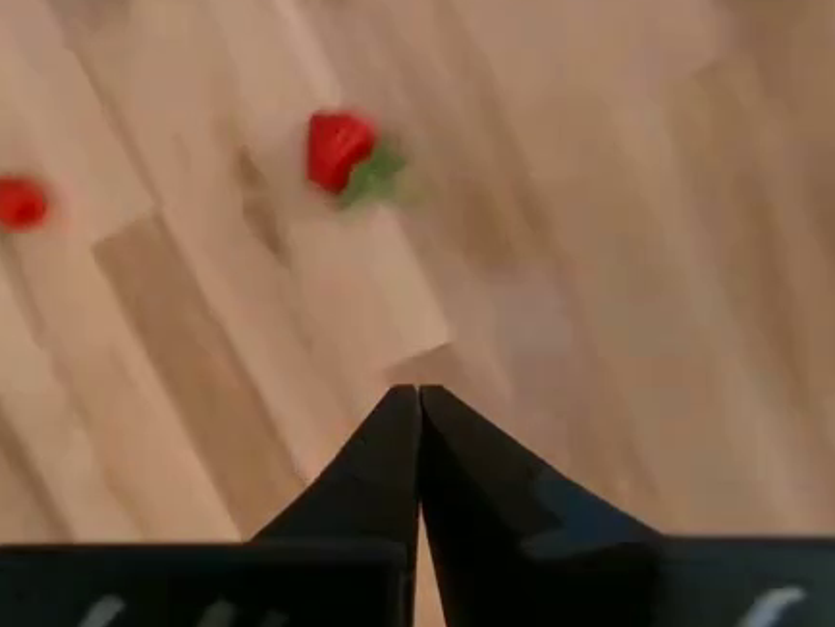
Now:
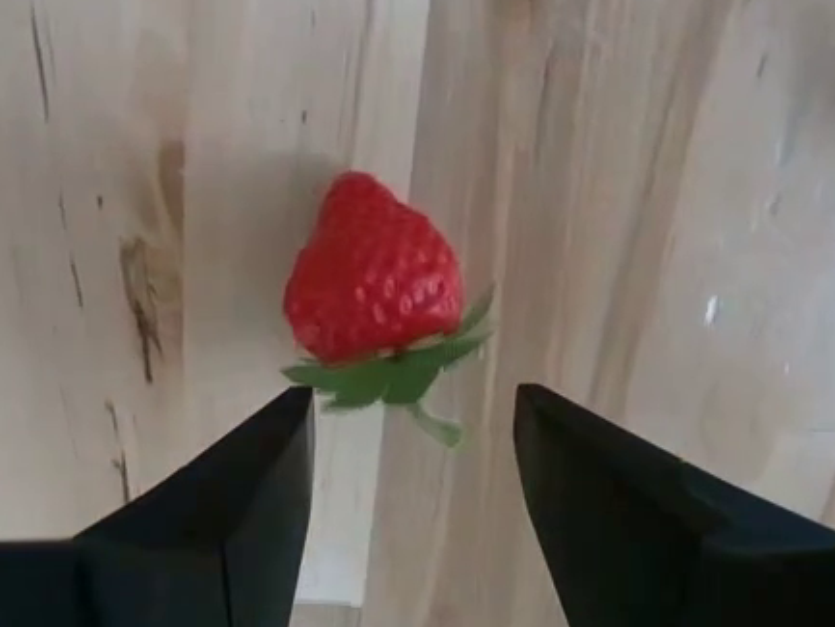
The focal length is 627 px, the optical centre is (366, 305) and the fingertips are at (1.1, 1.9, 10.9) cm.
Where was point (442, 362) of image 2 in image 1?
[392, 170]
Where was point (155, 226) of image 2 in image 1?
[254, 186]
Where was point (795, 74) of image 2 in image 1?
out of view
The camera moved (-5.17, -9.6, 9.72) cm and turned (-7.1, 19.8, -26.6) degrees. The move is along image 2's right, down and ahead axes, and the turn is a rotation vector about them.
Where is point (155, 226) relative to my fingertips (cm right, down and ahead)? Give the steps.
In image 1: (254, 186)
Lens distortion: small
With the camera's turn undone = (254, 186) rotated by (7.1, -19.8, 26.6) degrees = (104, -13)
Parallax in y = -13 - 226 = -239 px
Pixels from centre = -13 - 305 = -318 px
Depth = (focal length × move down - pixels from centre × move ahead) / parallax = (627 × (-9.6) - (-318) × 9.72) / (-239) = (-6019.2 - (-3090.96)) / (-239) = -2928.24 / (-239) = 12.3 cm
Right of the camera = (x - centre x) × depth / focal length = (155 - 366) × 12.3 / 627 = -4.1 cm
Down from the camera = (y - centre y) × depth / focal length = (226 - 305) × 12.3 / 627 = -1.5 cm
Offset = (right, down, depth) - fingertips = (-4.1, -1.5, 12.3) - (1.1, 1.9, 10.9) = (-5.2, -3.4, 1.4) cm
Between the fingers? no
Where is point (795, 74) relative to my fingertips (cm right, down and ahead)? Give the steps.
In image 1: out of view, so can't triangulate
Depth by eye ≈ 11.8 cm
Right of the camera = (x - centre x) × depth / focal length = (795 - 366) × 11.8 / 627 = 8.1 cm
Down from the camera = (y - centre y) × depth / focal length = (74 - 305) × 11.8 / 627 = -4.3 cm
Offset = (right, down, depth) - fingertips = (8.1, -4.3, 11.8) - (1.1, 1.9, 10.9) = (7.0, -6.2, 0.9) cm
Between the fingers? no
